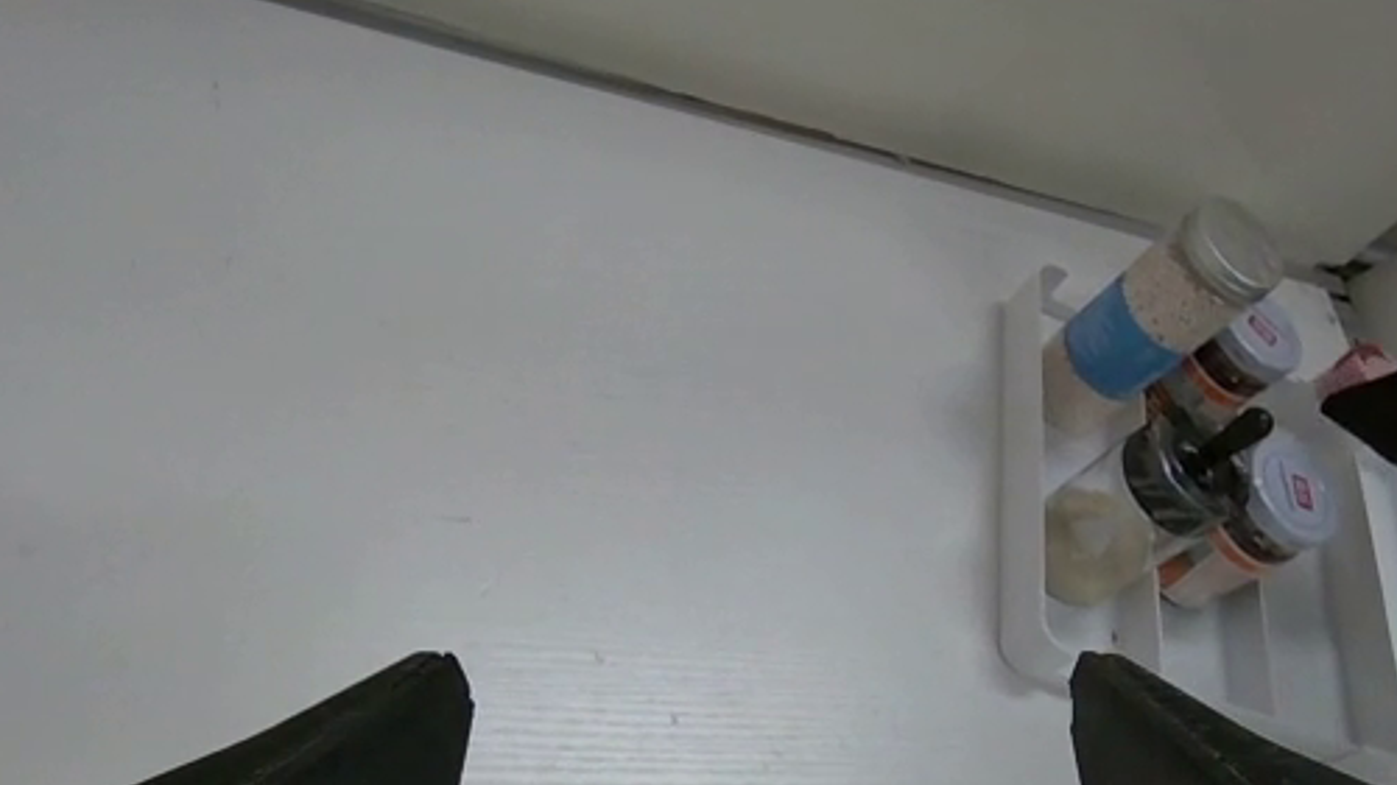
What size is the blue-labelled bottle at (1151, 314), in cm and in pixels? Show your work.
Real span ≈ 14.4 cm
Edges: (1046, 398), (1263, 226)
Apparent span = √((1263 - 1046)² + (398 - 226)²) = 277 px
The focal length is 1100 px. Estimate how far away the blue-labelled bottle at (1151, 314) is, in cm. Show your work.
Distance = focal length × real span / apparent span = 1100 × 14.4 / 277 = 57.2 cm
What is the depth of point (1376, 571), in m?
0.70
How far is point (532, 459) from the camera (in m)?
0.48
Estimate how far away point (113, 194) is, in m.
0.44
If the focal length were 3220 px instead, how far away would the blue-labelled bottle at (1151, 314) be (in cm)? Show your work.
Distance = focal length × real span / apparent span = 3220 × 14.4 / 277 = 167.4 cm
